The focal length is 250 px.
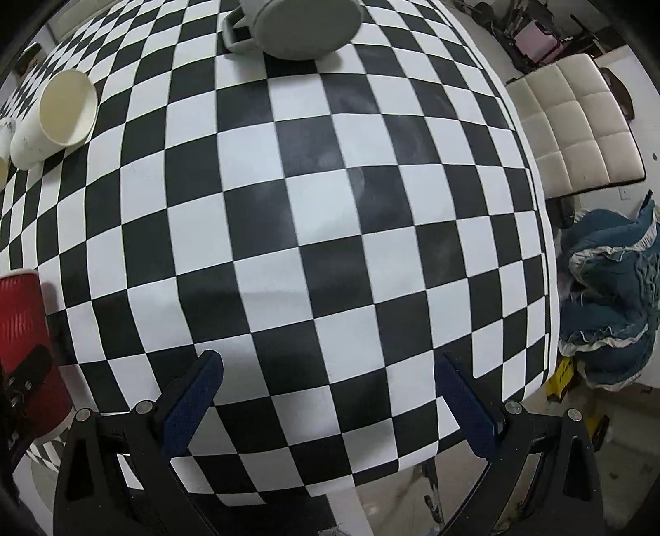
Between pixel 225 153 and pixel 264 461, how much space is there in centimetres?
21.8

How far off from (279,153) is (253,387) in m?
0.151

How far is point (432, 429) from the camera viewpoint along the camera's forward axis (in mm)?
173

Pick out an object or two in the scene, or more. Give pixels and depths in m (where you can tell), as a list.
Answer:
- checkered tablecloth (330, 231): 0.153 m
- cream padded chair (573, 124)

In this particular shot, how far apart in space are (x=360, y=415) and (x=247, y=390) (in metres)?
0.080

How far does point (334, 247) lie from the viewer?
154 mm

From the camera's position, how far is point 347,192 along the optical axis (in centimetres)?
15.4

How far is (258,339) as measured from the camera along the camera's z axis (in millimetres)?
148

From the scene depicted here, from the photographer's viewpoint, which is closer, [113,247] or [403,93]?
[113,247]

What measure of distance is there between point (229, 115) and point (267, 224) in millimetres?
87

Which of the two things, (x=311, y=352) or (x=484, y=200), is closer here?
(x=311, y=352)

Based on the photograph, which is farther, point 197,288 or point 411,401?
point 411,401

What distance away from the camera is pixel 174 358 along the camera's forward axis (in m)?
0.138

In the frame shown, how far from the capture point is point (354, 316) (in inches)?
6.20

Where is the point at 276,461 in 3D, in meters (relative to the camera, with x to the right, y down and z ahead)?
(-0.039, 0.134, 0.151)

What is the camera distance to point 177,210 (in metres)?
0.135

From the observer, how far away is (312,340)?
0.503 feet

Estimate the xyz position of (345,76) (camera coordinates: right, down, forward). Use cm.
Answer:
(1.3, -15.9, 15.1)
